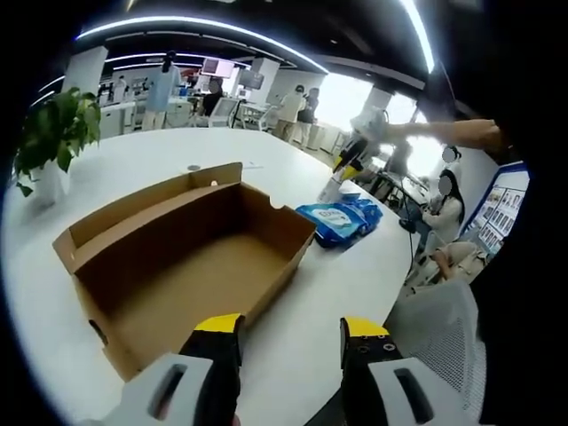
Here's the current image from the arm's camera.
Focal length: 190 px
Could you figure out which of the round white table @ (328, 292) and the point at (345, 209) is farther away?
The point at (345, 209).
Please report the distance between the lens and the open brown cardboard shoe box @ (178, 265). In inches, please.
9.2 inches.
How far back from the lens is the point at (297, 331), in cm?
22.8 centimeters.
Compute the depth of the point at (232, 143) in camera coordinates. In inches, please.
29.6 inches.
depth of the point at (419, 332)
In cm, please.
22.6 centimeters.
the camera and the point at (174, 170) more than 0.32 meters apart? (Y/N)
Y.
